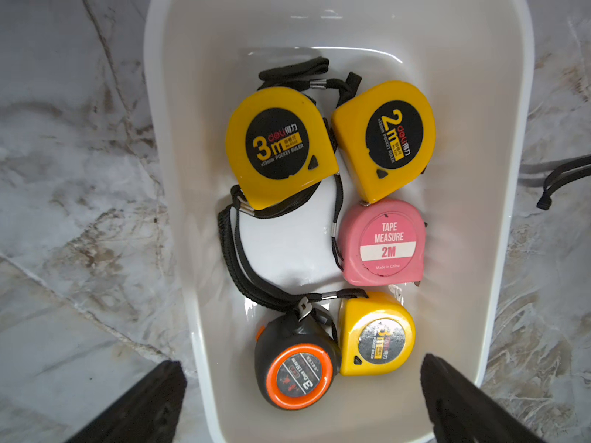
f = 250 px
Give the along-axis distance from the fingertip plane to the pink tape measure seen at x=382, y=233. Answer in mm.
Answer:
85 mm
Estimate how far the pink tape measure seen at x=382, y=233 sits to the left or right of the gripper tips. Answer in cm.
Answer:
5.3 cm right
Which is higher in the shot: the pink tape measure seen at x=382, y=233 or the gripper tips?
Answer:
the pink tape measure seen at x=382, y=233
